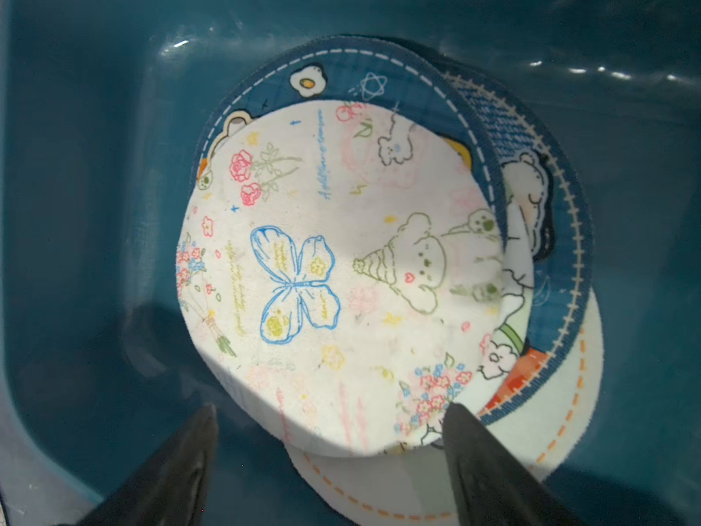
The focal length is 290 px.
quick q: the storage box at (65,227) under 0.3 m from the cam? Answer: yes
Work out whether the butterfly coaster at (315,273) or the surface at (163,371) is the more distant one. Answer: the surface at (163,371)
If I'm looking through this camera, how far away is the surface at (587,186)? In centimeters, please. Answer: 13.3 cm
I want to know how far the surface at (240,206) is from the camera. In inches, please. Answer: 6.2 in
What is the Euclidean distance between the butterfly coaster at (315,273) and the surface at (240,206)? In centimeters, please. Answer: 5.5 cm
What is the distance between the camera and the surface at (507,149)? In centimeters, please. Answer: 13.3 cm
